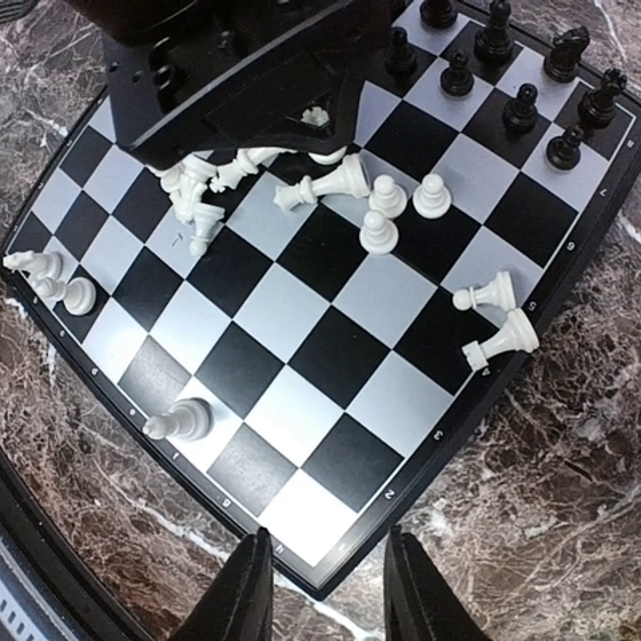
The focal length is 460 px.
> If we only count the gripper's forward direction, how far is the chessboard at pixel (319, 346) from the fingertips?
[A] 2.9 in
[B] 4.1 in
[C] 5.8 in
B
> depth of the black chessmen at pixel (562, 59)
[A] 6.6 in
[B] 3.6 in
A
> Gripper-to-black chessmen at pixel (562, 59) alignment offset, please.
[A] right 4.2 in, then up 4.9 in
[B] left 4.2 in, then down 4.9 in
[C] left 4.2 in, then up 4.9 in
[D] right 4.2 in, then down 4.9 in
A
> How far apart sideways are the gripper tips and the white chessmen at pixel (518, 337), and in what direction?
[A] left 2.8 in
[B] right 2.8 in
B
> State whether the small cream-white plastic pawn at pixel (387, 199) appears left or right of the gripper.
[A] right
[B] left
A
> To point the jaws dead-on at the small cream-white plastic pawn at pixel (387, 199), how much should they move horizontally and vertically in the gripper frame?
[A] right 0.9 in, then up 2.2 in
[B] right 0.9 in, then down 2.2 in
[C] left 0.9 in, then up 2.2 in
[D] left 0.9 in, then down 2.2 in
A
